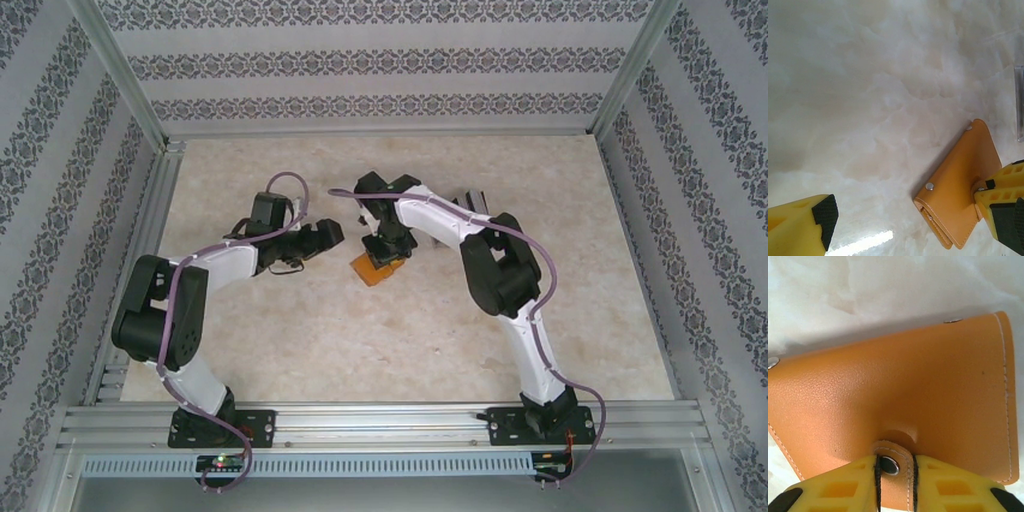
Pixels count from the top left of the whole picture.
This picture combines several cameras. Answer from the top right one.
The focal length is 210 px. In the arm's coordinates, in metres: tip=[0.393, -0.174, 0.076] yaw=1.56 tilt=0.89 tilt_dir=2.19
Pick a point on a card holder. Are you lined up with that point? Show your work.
Card holder: at (961, 170)
Where the gripper would land if it went straight down: (860, 183)
Offset right in the image ≈ 0.092 m
Offset up in the image ≈ -0.001 m
Image right, in the arm's axes = (cos(yaw), sin(yaw)) = (cos(1.56), sin(1.56)) = (0.011, 1.000)
Image up, in the arm's axes = (-sin(yaw), cos(yaw)) = (-1.000, 0.011)
Move = offset right · image right + offset up · image up = 0.092 · (0.011, 1.000) + (-0.001) · (-1.000, 0.011) = (0.002, 0.092) m
Target = tip + move = (0.393, -0.174) + (0.002, 0.092) = (0.395, -0.082) m
Distance to move = √(0.002² + 0.092²) = 0.092 m
Lined up (within 0.02 m)? 0.092 ≥ 0.02, so no
